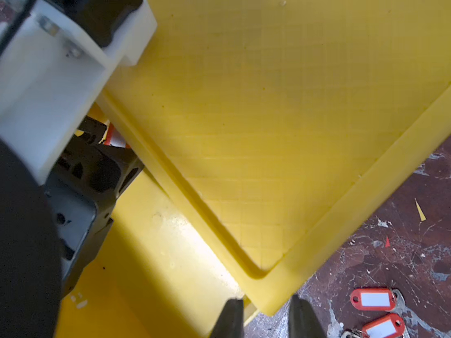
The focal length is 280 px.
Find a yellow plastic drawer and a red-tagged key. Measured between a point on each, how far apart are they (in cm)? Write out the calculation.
Yellow plastic drawer: at (346, 22), depth ≈ 12.8 cm
Red-tagged key: at (384, 329), depth ≈ 31.1 cm
Difference across the image ≈ 26.1 cm
Depth difference = 31.1 − 12.8 = 18.3 cm
Distance = √(difference across the image² + depth difference²) = √(26.1² + 18.3²) = 31.9 cm
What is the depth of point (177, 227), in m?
0.21
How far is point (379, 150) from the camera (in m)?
0.12
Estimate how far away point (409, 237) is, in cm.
31.6
